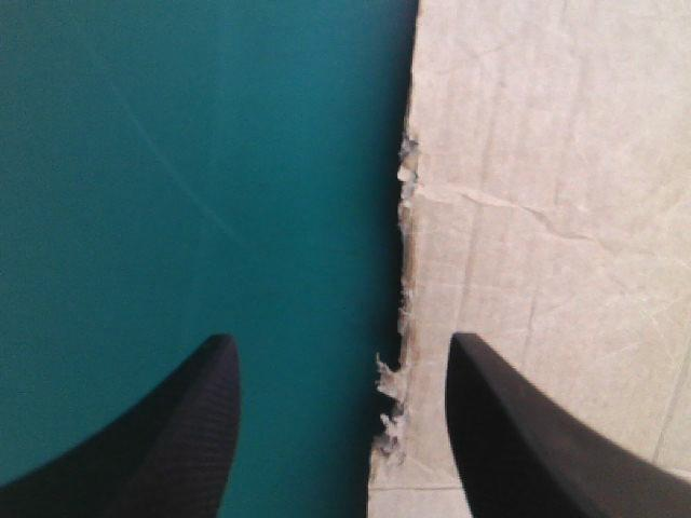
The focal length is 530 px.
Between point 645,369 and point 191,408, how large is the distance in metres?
0.15

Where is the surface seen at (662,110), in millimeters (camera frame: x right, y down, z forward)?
(89, -34, 150)

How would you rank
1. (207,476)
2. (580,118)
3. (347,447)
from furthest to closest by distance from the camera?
(347,447)
(580,118)
(207,476)

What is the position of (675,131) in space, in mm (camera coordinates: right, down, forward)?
(94, -29, 151)

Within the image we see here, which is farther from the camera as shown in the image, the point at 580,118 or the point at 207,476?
the point at 580,118

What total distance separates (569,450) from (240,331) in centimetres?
14.1

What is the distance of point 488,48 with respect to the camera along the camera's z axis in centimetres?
15.1

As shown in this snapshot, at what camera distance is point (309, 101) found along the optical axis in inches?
6.59

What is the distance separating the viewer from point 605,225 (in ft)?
0.53

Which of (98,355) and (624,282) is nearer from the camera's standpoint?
(624,282)

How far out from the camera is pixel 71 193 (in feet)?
0.63

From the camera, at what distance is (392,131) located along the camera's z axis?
0.543ft

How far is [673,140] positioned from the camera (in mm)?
152

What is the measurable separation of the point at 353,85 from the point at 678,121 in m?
0.09

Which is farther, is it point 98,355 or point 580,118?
point 98,355

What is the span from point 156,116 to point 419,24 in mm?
90

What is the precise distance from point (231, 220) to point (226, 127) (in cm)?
3.2

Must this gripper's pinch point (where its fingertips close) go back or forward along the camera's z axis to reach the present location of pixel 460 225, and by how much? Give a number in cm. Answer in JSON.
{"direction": "forward", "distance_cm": 4.6}

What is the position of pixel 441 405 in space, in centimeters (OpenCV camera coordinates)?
(3.5, 6.1, 18.8)

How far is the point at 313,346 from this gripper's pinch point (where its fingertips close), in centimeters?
7.5

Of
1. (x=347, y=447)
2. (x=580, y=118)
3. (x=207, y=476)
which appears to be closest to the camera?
(x=207, y=476)

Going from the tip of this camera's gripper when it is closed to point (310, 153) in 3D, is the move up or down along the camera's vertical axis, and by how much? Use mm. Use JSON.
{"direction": "up", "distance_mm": 57}

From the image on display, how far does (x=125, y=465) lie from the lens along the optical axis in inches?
2.72

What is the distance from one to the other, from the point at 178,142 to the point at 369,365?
102mm

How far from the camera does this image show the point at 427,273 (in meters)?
0.17

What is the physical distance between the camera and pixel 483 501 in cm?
9.6

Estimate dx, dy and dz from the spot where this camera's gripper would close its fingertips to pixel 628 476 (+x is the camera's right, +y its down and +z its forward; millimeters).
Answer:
(34, -1, -53)
